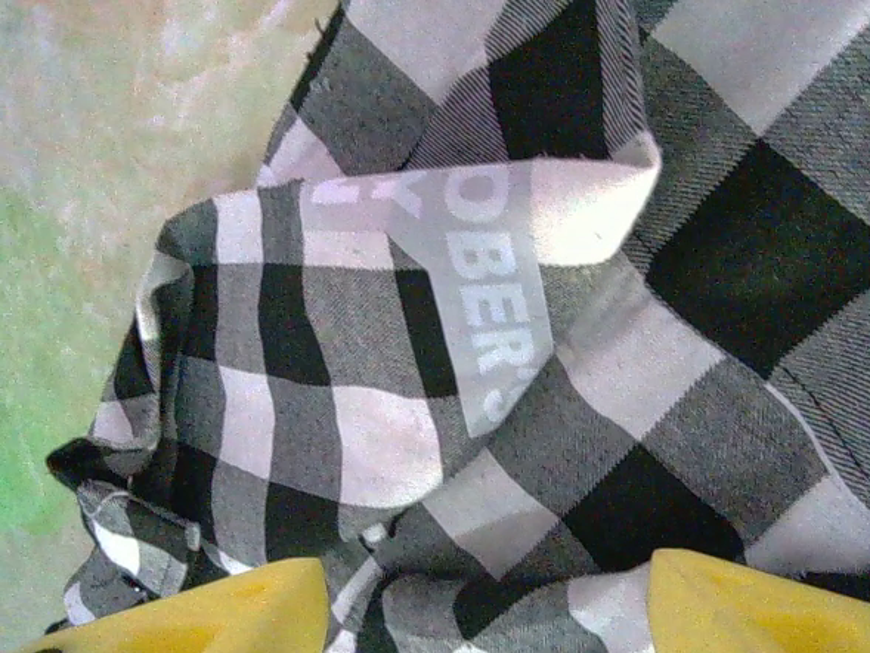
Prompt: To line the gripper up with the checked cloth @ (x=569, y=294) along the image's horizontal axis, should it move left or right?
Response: Right.

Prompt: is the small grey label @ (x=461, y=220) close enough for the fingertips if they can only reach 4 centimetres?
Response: No.

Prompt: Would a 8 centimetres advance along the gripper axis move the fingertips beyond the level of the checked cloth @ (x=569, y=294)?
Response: Yes.

